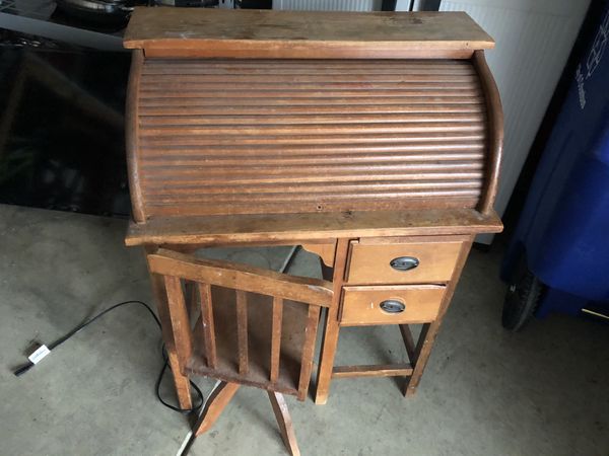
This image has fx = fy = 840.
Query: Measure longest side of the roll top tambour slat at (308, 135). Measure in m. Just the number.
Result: 0.66
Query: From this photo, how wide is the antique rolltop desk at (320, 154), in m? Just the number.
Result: 0.77
